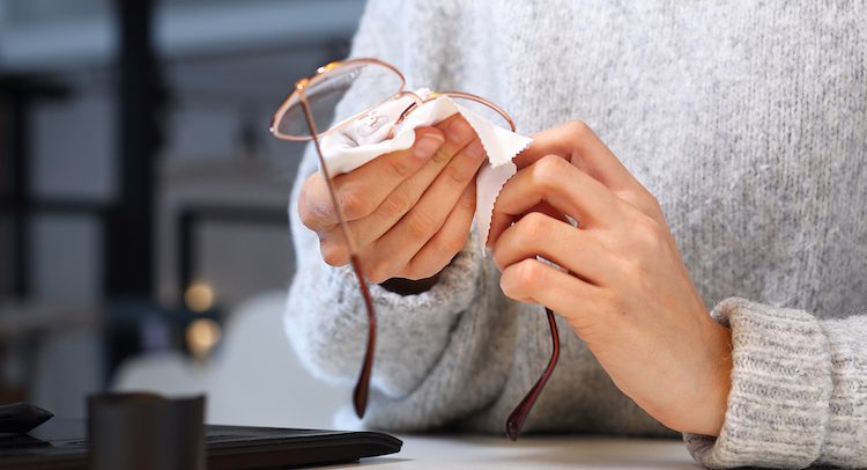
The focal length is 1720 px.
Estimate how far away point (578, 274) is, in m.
0.731
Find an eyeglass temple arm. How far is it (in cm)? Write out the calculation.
Pixel: (357, 270)
Opposite edges: (302, 92), (362, 416)
Size in pixels = sqrt((362 - 302)**2 + (416 - 92)**2) = 330 px
Physical size ~ 12.8 cm
Distance from the camera = focal length * physical size / size in pixels = 1720 * 12.8 / 330 = 66.7 cm
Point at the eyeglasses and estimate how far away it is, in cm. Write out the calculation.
Pixel: (368, 118)
Opposite edges: (333, 63), (510, 438)
Size in pixels = sqrt((510 - 333)**2 + (438 - 63)**2) = 415 px
Physical size ~ 18.5 cm
Distance from the camera = focal length * physical size / size in pixels = 1720 * 18.5 / 415 = 76.7 cm
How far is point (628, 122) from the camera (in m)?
0.933
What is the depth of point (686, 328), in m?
0.746
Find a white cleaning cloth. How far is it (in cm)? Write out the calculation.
Pixel: (428, 114)
Opposite edges: (326, 134), (516, 167)
Size in pixels = sqrt((516 - 326)**2 + (167 - 134)**2) = 193 px
Physical size ~ 8.4 cm
Distance from the camera = focal length * physical size / size in pixels = 1720 * 8.4 / 193 = 74.9 cm
